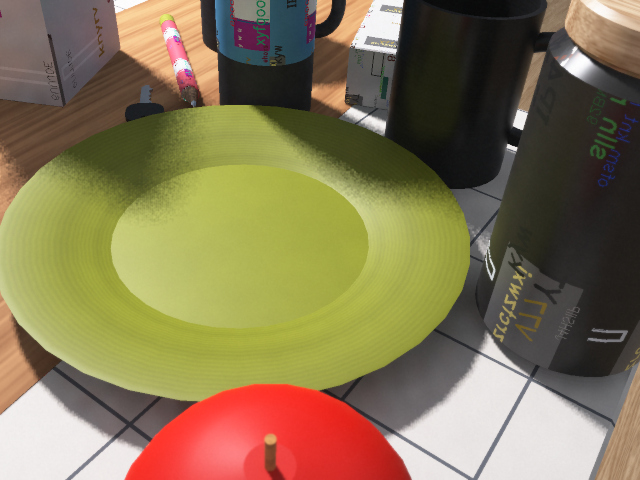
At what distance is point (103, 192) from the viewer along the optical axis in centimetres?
31.7

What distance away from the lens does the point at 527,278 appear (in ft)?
0.776

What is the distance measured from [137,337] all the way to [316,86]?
0.838 ft

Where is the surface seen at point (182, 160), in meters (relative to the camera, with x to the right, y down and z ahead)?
(-0.076, -0.044, 0.348)

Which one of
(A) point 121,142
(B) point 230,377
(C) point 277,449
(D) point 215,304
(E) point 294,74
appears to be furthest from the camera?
(E) point 294,74

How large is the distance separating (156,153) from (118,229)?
0.060 metres

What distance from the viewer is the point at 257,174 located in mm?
347

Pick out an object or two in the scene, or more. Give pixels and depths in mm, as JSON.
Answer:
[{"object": "mug", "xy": [462, 83], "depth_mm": 315}, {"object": "marker", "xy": [179, 60], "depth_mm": 435}]

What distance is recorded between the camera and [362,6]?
0.572 metres

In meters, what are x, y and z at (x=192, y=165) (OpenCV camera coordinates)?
(-0.070, -0.041, 0.348)

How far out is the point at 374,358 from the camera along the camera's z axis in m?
0.236

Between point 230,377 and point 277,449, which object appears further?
point 230,377

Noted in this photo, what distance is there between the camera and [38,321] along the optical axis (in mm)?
240

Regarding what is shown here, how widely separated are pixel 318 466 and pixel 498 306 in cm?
14.0

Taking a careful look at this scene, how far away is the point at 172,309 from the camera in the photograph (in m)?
0.266

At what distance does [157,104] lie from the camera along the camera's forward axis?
1.323 ft

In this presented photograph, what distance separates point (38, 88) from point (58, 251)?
0.162 meters

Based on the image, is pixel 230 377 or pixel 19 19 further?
pixel 19 19
